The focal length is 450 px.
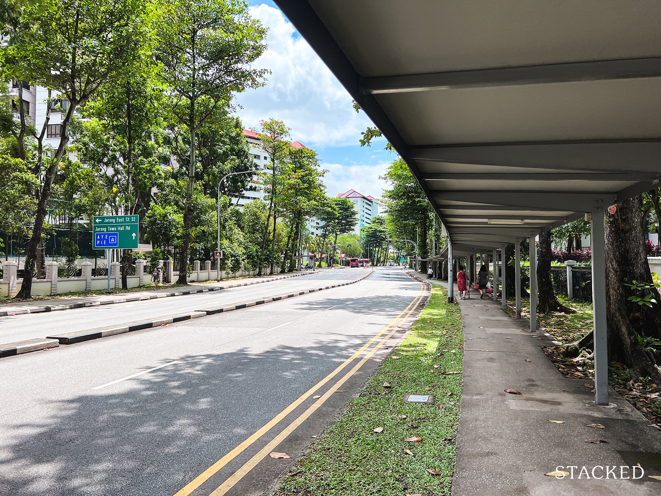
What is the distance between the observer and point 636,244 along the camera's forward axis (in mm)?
8125

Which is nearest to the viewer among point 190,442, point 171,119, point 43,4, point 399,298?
point 190,442

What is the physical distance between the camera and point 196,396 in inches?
235

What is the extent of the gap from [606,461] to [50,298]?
908 inches

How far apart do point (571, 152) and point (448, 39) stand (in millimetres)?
2220

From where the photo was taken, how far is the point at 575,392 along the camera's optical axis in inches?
234

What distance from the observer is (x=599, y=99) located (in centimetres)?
340

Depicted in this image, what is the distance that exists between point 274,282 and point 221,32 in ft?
69.2

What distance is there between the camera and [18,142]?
83.0 feet

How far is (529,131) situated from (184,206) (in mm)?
32014

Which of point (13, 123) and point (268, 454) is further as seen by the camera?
point (13, 123)

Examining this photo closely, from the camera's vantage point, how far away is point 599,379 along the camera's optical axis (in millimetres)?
5453

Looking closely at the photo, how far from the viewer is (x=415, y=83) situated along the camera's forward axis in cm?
341

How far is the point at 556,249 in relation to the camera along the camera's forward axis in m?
46.0

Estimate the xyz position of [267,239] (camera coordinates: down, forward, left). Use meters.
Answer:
(-1.00, 55.88, 7.82)

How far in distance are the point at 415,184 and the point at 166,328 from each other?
3456 cm

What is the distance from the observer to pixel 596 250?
557 centimetres

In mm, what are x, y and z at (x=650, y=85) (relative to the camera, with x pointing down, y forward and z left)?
(-1115, 3098, -2191)

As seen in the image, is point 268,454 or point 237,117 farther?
point 237,117

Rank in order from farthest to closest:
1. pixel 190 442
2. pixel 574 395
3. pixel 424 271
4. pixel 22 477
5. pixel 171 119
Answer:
pixel 424 271 > pixel 171 119 > pixel 574 395 > pixel 190 442 > pixel 22 477

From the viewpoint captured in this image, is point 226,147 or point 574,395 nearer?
point 574,395

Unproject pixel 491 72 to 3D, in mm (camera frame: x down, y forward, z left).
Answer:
(-1264, 3258, -1163)

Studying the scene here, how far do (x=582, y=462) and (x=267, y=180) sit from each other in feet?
156
